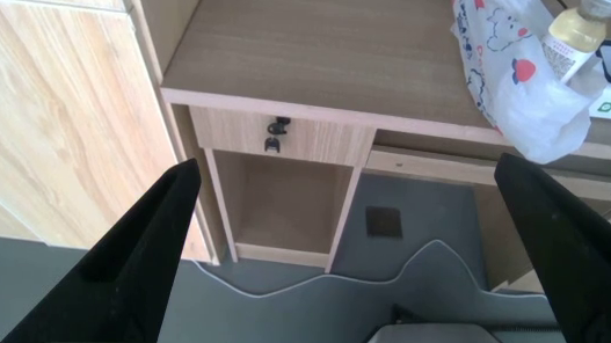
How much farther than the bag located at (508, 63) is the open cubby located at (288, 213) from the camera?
59.3 centimeters.

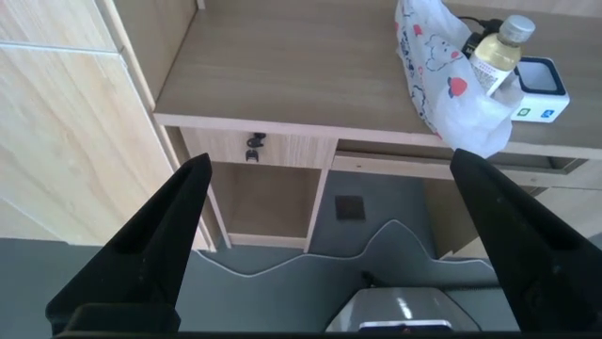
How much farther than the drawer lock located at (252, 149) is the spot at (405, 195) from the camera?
66.9 centimeters.

